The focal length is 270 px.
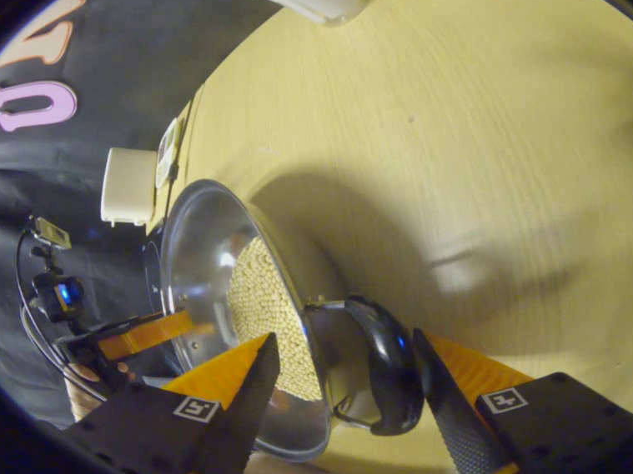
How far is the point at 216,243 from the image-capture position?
285 millimetres

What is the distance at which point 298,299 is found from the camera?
4.73 inches

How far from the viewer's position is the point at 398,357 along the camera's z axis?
0.095 m

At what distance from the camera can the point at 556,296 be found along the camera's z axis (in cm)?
9.8

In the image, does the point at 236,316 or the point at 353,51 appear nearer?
the point at 353,51

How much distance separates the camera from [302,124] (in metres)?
0.236

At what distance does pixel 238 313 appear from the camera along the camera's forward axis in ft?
0.997

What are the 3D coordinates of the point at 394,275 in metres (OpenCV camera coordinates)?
(0.053, 0.030, 0.174)

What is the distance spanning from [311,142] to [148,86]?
49.8 centimetres

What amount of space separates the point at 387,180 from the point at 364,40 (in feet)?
0.536

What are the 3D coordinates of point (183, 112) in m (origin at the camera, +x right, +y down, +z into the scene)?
(-0.340, -0.344, 0.539)

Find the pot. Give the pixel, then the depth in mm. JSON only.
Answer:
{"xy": [197, 246], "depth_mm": 283}

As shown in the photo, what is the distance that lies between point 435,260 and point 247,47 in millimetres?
471

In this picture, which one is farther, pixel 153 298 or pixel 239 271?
pixel 153 298

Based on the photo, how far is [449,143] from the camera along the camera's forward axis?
14.3 cm

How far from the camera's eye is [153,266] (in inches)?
19.55

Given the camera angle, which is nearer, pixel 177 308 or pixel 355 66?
pixel 355 66

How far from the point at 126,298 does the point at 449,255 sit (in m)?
1.223
